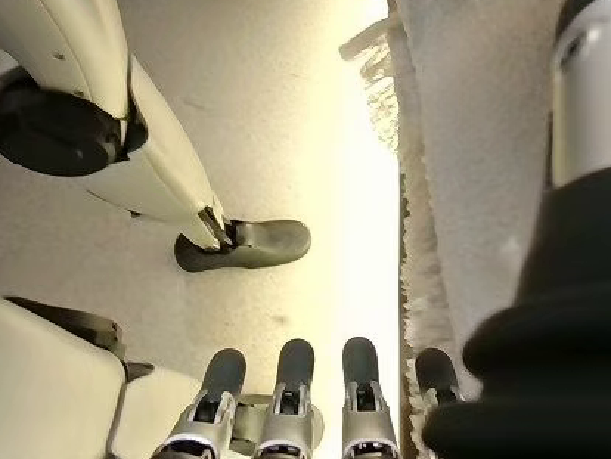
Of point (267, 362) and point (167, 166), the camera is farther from point (267, 362).
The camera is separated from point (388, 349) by 51.1 cm.
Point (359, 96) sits 68.2 cm from the camera.
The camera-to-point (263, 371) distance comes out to 52.3 cm.
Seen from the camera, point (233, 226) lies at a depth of 59.3 cm.
